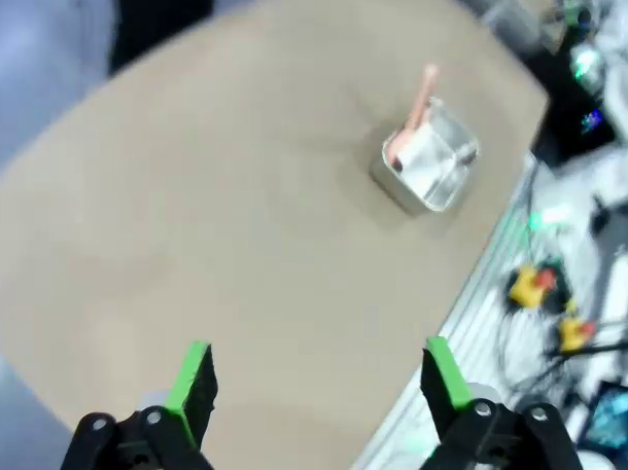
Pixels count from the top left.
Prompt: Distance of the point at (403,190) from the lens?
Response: Approx. 51.0 centimetres

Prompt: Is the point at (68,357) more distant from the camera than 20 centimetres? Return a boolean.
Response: True

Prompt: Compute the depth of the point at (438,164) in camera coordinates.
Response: Approx. 60.2 centimetres

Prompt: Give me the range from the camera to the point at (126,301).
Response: Approx. 38.8 centimetres

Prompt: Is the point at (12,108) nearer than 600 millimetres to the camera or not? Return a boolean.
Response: False

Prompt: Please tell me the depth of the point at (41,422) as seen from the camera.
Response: Approx. 92.7 centimetres

